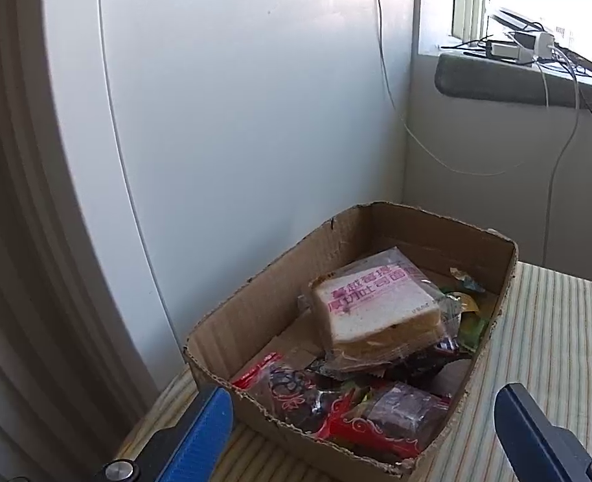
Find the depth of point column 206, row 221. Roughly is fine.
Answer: 32 cm
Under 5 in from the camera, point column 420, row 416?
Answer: No
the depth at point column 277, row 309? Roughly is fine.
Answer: 33 cm
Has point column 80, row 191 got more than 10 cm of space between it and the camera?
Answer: Yes
